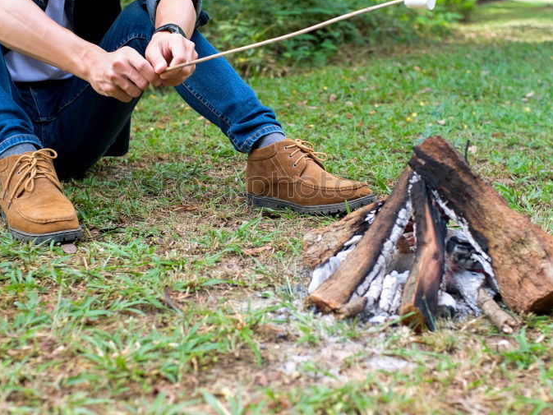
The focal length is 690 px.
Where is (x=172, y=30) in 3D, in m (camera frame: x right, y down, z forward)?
(-0.33, -0.55, 2.13)

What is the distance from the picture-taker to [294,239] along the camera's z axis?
2.15m

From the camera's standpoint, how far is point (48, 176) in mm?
2122

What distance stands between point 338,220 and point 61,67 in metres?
0.96

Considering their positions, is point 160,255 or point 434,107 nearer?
point 160,255

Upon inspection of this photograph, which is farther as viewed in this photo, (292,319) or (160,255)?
(160,255)

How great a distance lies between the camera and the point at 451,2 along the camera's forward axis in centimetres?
1069

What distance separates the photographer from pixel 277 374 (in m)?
1.47

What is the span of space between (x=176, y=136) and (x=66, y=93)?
50.7 inches

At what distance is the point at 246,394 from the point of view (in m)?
1.39

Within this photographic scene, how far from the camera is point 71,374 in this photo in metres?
1.42

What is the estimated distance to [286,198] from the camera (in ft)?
7.84

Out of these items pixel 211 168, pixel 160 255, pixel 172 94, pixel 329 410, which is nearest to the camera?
pixel 329 410

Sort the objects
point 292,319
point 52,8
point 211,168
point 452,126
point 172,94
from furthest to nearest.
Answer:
point 172,94
point 452,126
point 211,168
point 52,8
point 292,319

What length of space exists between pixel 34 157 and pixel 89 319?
706mm

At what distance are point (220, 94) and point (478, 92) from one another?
2839mm

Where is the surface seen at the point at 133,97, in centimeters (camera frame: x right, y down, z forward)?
(-44, -34, 207)

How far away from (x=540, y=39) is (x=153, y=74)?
22.9ft

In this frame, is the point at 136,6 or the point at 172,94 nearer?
the point at 136,6

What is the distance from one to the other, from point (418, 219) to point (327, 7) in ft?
16.3

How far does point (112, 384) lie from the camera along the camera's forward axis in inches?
54.9

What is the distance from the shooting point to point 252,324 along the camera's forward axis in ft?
5.34

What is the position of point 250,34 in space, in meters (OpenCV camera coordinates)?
(-0.23, -1.51, 5.95)
